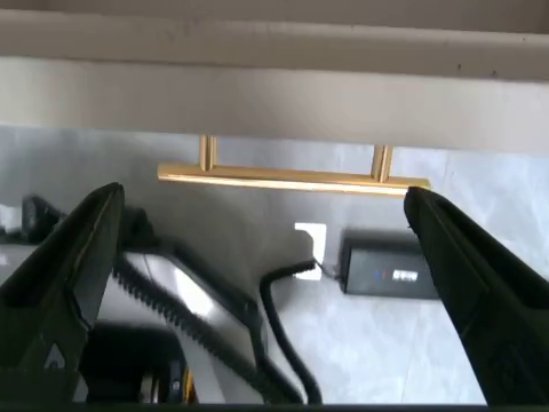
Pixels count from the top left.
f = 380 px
pixel [207, 379] z-depth (mm) = 487
pixel [373, 371] compared to pixel [376, 272], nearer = pixel [376, 272]
distance camera to pixel [249, 326] (mm) = 489
